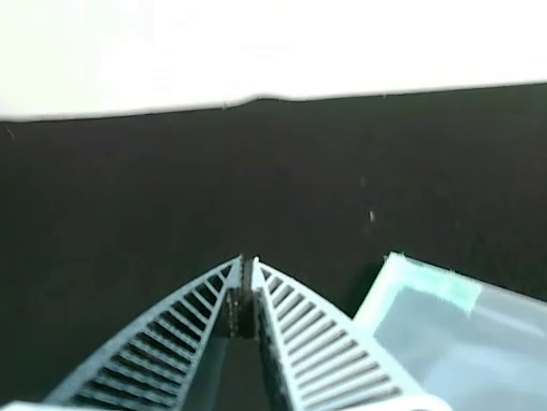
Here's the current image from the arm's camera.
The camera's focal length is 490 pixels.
camera distance: pixel (299, 216) less than pixel (282, 124)? Reply YES or NO.
YES.
Check whether the distance from the camera to pixel (90, 45) is below 1200 mm. Reply YES or NO.
YES.
How far is pixel (299, 216) located from pixel (90, 45) in mm?
~303 mm.
